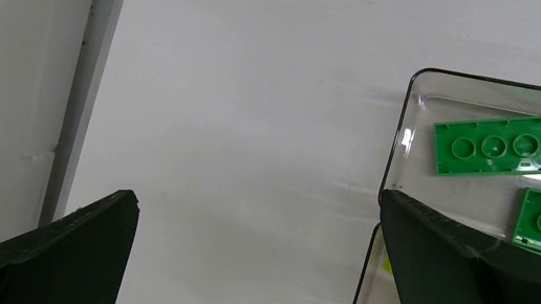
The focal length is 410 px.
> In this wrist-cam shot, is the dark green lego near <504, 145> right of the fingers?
Yes
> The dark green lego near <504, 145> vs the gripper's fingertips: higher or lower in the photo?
Higher
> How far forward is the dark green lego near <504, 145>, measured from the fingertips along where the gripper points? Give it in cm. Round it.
7
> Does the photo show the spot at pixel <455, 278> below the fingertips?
Yes
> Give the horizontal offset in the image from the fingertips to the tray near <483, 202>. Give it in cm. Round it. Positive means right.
13
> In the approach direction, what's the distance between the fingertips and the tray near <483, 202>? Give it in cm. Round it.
5
